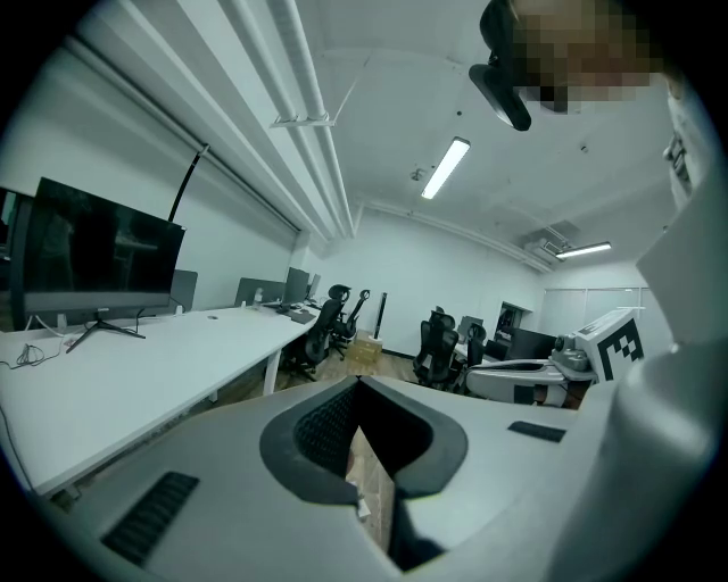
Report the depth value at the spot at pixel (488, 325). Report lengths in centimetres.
Depth: 325.7 cm.
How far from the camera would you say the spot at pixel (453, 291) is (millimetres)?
Roughly 3298 mm from the viewpoint.
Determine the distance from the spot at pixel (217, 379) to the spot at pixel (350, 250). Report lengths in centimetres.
It comes to 315.3 cm.
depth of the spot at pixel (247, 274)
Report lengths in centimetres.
It's roughly 156.4 cm from the lens.
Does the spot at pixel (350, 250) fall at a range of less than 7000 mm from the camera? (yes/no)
Yes.
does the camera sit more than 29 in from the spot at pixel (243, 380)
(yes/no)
Yes.
